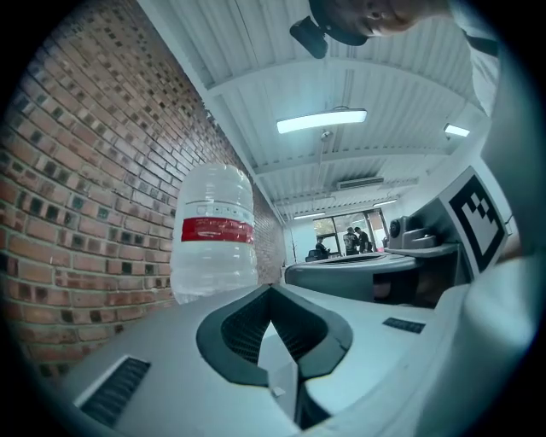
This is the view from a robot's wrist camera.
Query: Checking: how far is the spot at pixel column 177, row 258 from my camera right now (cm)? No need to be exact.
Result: 24 centimetres.
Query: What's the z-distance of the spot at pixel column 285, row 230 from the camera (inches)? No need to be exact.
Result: 183 inches.
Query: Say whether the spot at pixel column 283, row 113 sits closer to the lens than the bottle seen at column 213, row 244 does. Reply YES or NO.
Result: NO.
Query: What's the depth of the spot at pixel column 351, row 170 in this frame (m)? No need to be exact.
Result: 2.96 metres.
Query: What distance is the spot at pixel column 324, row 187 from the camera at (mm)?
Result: 3654 millimetres.
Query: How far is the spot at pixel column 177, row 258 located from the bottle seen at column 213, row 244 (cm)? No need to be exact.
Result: 9 centimetres.
